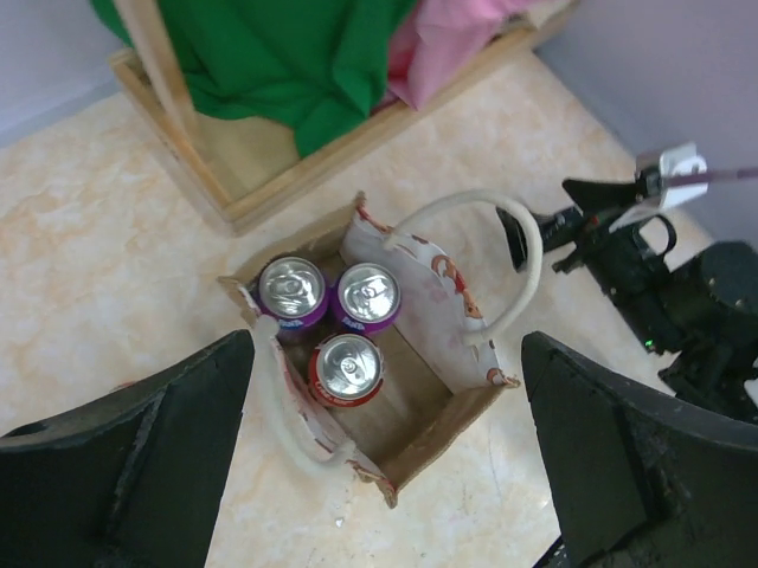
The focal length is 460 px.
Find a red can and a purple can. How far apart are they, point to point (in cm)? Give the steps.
Red can: at (346, 369), depth ≈ 38.2 cm
Purple can: at (367, 292), depth ≈ 40.6 cm
Difference in the image plane ≈ 6.5 cm
Depth difference = 40.6 - 38.2 = 2.4 cm
Total distance = √(difference in the image plane² + depth difference²) = √(6.5² + 2.4²) = 6.9 cm
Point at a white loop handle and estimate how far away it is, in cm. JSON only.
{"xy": [471, 337], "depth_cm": 38.2}
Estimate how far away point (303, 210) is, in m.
0.538
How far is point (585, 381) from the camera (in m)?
0.101
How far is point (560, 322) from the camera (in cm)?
55.0
